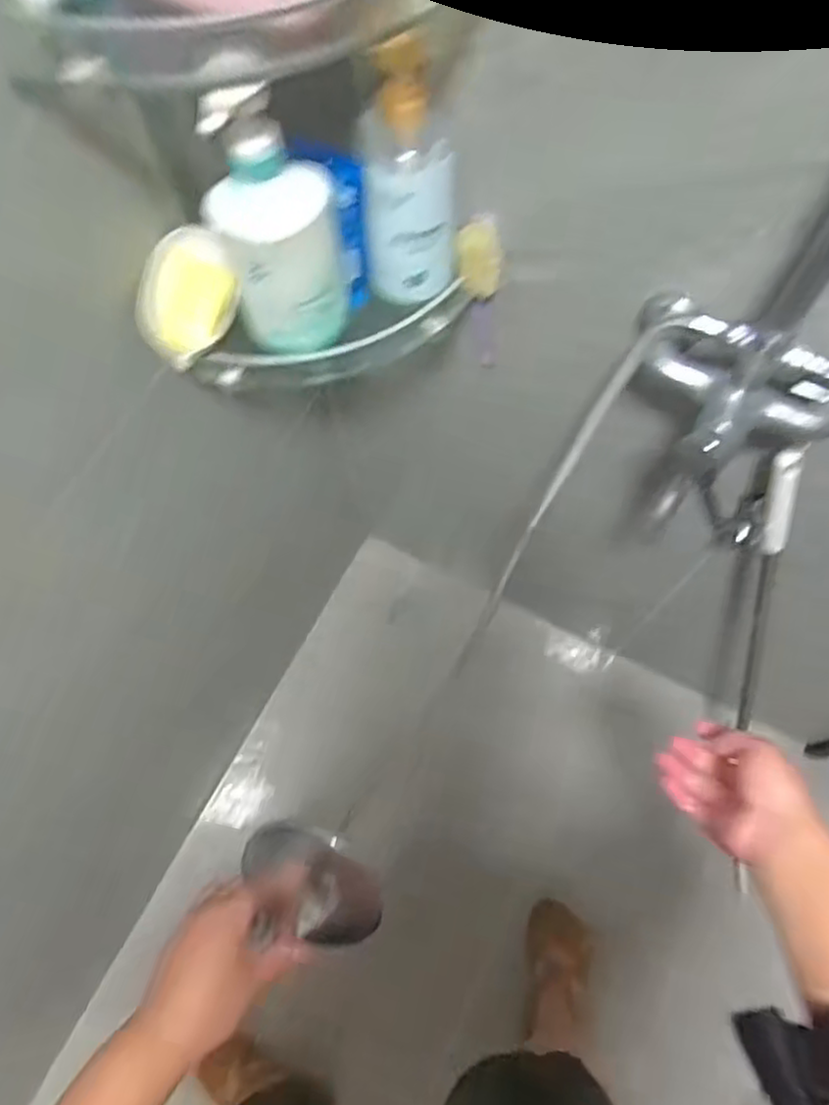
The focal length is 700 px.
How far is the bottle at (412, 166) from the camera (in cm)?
58.2
